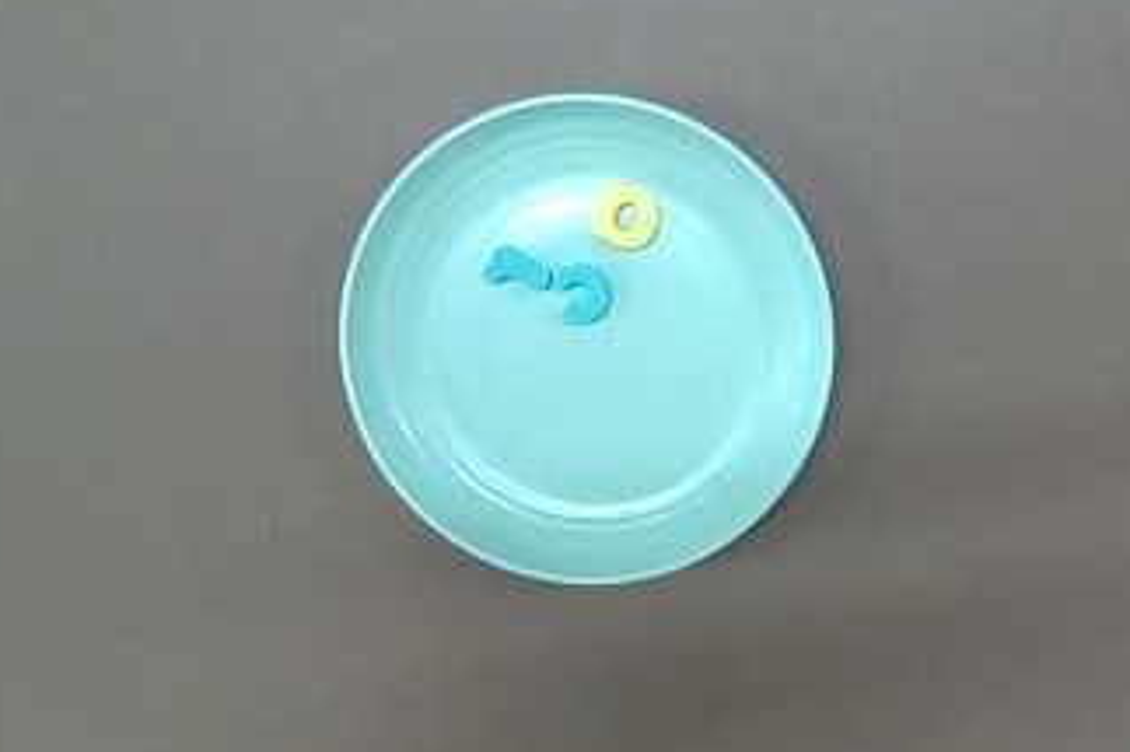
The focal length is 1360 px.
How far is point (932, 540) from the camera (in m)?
0.582
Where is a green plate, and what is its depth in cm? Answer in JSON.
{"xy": [666, 456], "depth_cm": 56.7}
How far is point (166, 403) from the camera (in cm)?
57.3
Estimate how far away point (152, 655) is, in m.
0.592
